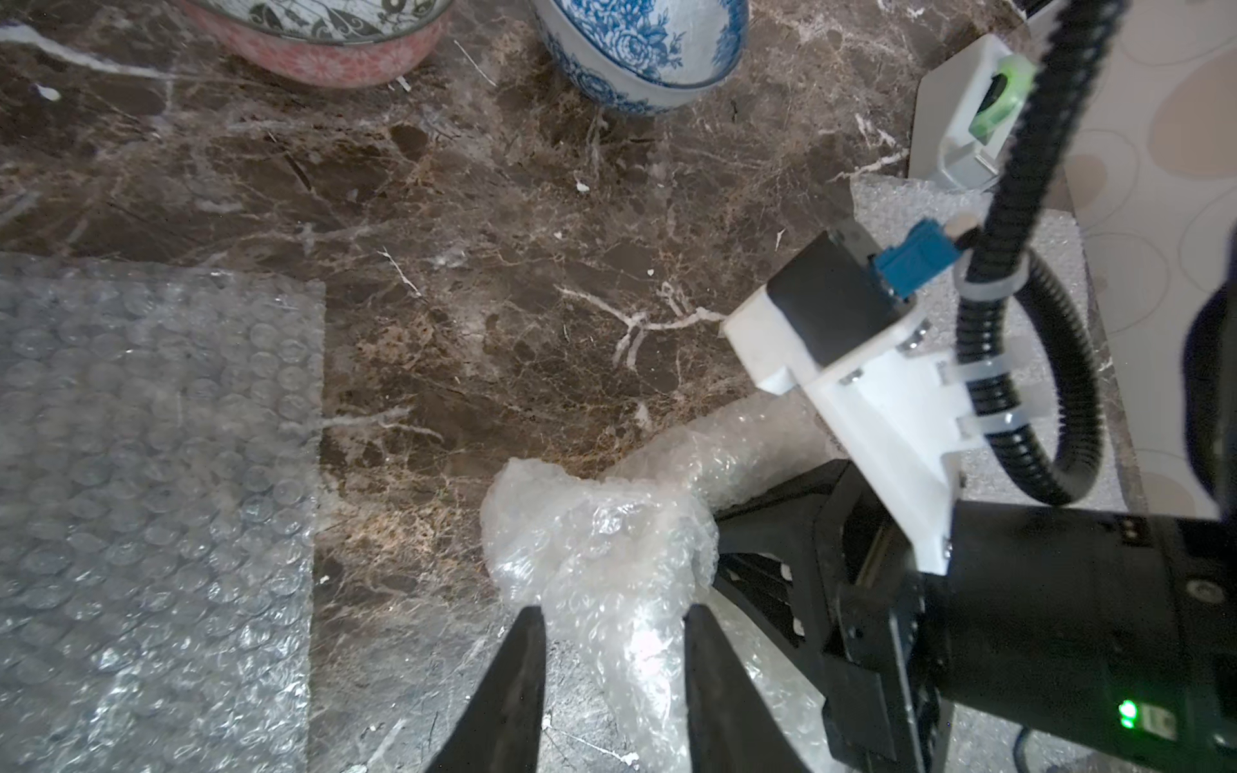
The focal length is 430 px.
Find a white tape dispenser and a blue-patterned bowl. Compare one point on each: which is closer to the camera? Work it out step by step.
White tape dispenser: at (970, 120), depth ≈ 32.8 cm
Blue-patterned bowl: at (642, 54), depth ≈ 25.0 cm
Comparison: 25.0 < 32.8
Closer: blue-patterned bowl
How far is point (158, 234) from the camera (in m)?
0.17
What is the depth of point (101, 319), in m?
0.15
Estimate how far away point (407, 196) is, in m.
0.20
